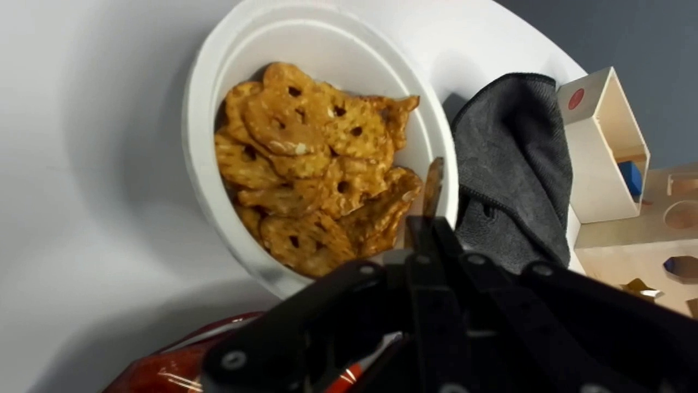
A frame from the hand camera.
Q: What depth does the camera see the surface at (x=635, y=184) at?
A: 45.2 centimeters
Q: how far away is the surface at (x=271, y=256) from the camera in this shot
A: 17.3 centimeters
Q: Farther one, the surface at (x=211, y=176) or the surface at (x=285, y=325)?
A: The surface at (x=211, y=176)
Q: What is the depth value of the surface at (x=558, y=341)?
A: 8.4 centimeters
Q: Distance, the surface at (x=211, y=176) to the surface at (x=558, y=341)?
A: 11.6 centimeters
